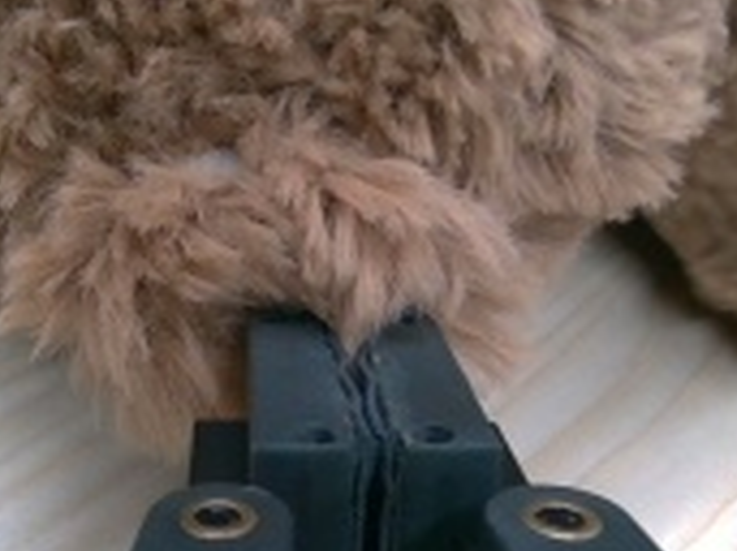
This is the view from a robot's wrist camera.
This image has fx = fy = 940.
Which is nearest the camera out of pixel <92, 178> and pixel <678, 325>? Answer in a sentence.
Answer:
Depth-wise, of pixel <92, 178> and pixel <678, 325>, the nearer is pixel <92, 178>.
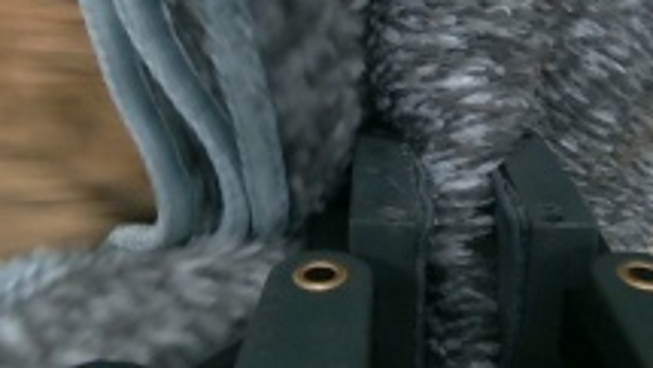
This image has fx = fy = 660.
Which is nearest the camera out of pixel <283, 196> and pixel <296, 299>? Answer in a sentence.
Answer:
Depth-wise, of pixel <283, 196> and pixel <296, 299>, the nearer is pixel <296, 299>.
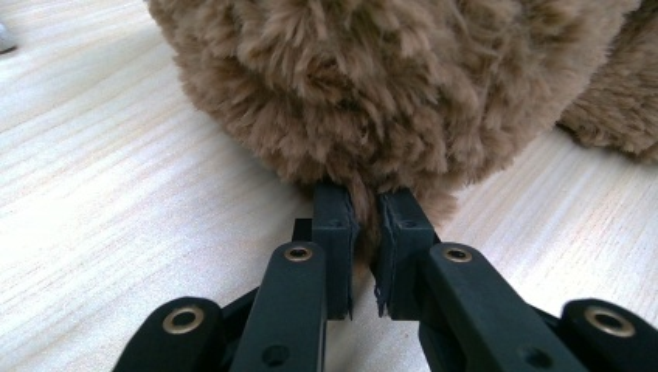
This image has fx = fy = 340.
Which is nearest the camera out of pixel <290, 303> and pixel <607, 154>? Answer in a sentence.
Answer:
Depth-wise, of pixel <290, 303> and pixel <607, 154>, the nearer is pixel <290, 303>.
